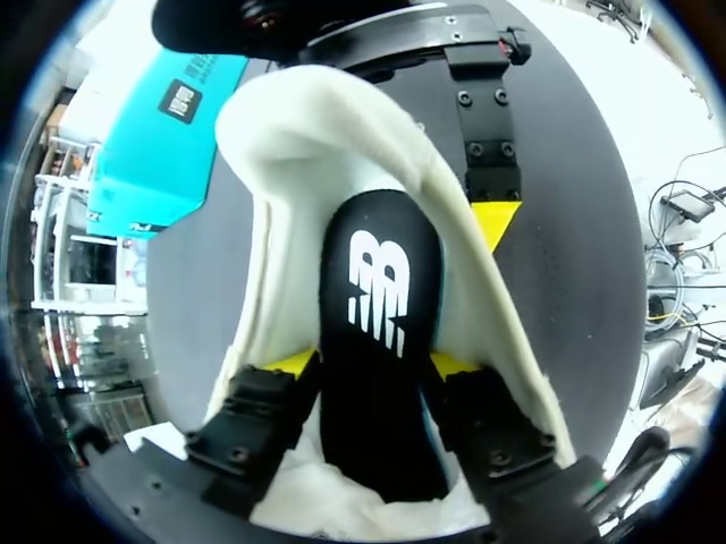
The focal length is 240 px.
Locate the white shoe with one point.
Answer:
(296, 149)

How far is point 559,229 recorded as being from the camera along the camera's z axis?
0.108 metres

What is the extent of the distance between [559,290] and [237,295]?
0.250 meters

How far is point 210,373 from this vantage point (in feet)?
0.712

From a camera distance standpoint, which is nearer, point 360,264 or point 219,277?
point 360,264

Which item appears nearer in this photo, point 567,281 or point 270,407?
point 270,407

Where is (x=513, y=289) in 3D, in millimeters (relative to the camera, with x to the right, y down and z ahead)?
(83, 13, 118)

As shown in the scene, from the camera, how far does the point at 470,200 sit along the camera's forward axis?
0.081 meters

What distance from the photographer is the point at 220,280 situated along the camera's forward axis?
0.208m

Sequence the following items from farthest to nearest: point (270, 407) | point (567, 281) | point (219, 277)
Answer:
point (219, 277) > point (567, 281) > point (270, 407)

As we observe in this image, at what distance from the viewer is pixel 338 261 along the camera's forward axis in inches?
4.44

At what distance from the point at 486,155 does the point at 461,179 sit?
62 mm

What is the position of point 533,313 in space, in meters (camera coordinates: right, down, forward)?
(0.096, 0.027, 0.112)

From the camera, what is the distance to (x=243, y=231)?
0.198 m

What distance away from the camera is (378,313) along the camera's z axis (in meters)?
0.108

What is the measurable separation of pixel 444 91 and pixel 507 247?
0.124 metres

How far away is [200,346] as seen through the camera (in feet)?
0.739

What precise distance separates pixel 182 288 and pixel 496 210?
34.3 centimetres
